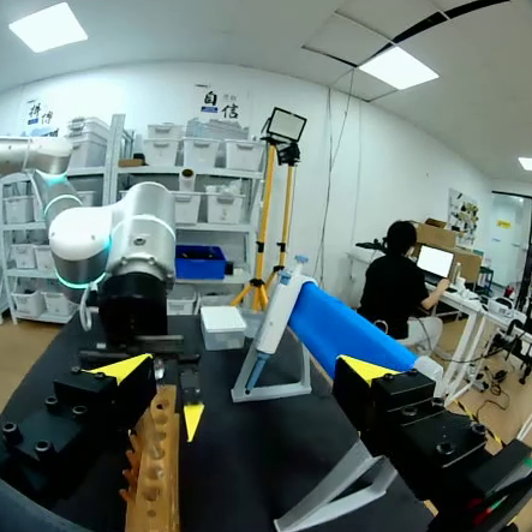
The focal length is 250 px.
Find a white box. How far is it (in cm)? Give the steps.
Location: (223, 326)
Opposite edges: (202, 329), (245, 326)
Apparent size = sqrt((245 - 202)^2 + (329 - 326)^2) = 43 px
Real size: about 10.7 cm
Distance from the camera = focal length * real size / apparent size = 250 * 10.7 / 43 = 62.2 cm
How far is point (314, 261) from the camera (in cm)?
271.2
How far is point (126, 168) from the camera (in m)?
1.606
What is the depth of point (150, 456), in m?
0.221
